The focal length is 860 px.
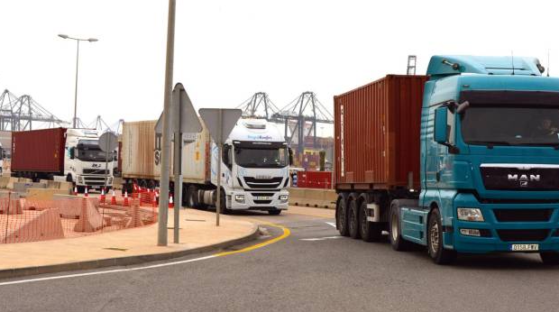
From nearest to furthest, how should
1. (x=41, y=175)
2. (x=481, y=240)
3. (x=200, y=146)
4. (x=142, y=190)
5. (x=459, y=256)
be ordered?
(x=481, y=240) < (x=459, y=256) < (x=200, y=146) < (x=142, y=190) < (x=41, y=175)

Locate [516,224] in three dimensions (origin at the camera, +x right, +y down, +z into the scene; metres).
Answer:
(3.49, 1.00, 12.70)

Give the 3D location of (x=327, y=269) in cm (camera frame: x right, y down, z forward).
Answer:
(72, 170, 1294)

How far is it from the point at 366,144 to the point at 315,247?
245cm

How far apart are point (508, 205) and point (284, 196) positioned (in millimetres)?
17234

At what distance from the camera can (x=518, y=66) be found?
14.1m

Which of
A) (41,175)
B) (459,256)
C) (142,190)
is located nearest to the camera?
(459,256)

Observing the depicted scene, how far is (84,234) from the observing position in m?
19.1

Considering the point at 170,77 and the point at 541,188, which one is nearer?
the point at 541,188

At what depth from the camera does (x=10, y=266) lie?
39.1 ft

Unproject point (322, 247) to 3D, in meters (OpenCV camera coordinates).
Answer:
(0.84, 1.80, 16.97)

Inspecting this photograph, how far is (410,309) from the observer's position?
895 centimetres

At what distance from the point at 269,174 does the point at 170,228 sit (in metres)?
9.42

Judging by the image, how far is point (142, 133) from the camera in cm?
3970

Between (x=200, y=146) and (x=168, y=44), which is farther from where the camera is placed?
(x=200, y=146)

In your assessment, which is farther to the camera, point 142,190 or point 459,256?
point 142,190

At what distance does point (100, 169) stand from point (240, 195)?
17.1 meters

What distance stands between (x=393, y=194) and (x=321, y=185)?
2933 cm

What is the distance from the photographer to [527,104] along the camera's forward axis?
42.6 ft

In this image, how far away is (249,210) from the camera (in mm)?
34676

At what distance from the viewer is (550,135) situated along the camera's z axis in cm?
1293

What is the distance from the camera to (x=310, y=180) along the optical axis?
154 ft

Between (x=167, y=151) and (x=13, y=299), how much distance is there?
6457 mm
